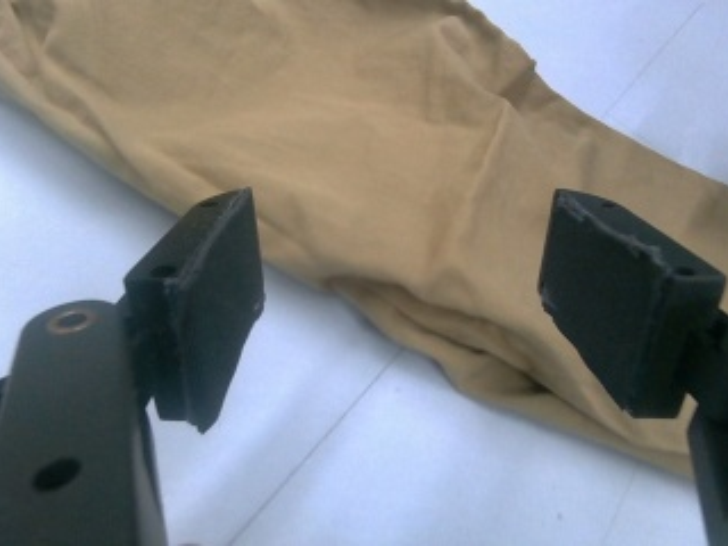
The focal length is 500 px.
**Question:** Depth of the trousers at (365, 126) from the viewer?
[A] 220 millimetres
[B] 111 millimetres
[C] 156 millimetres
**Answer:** A

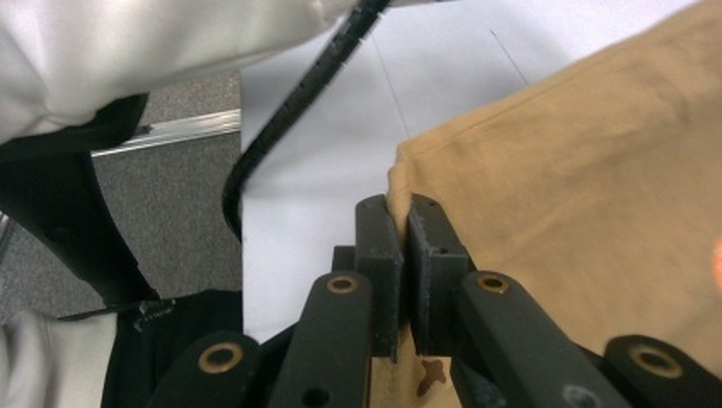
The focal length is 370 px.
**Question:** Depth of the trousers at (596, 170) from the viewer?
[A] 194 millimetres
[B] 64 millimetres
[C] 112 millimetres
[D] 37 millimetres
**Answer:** A

